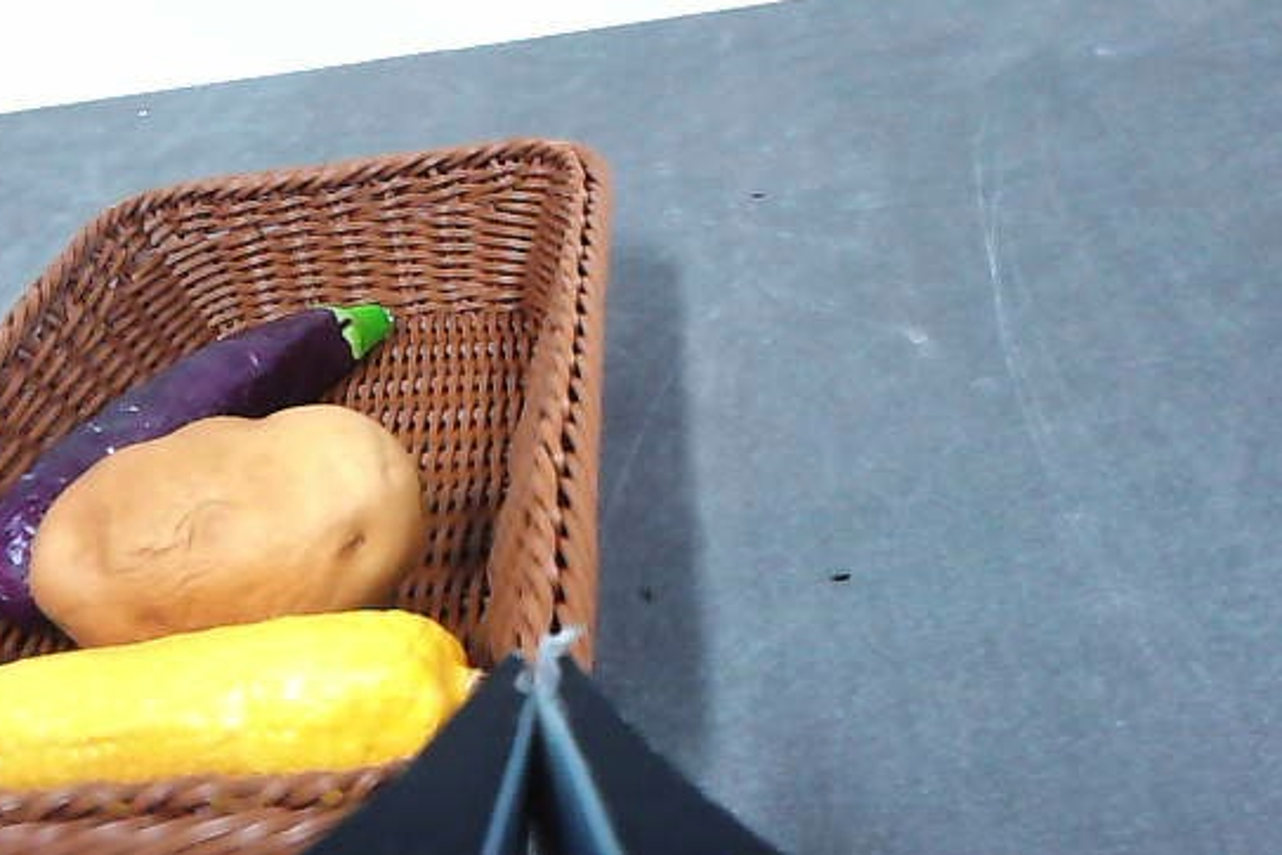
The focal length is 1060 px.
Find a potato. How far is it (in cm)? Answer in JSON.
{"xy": [225, 520], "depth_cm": 24.1}
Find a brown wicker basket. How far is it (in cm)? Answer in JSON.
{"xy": [475, 237], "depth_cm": 40.2}
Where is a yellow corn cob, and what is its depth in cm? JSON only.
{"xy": [308, 690], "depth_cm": 21.7}
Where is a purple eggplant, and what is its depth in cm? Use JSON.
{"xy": [282, 364], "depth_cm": 34.0}
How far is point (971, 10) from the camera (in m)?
0.61
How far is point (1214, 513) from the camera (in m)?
0.29
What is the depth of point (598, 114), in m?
0.58
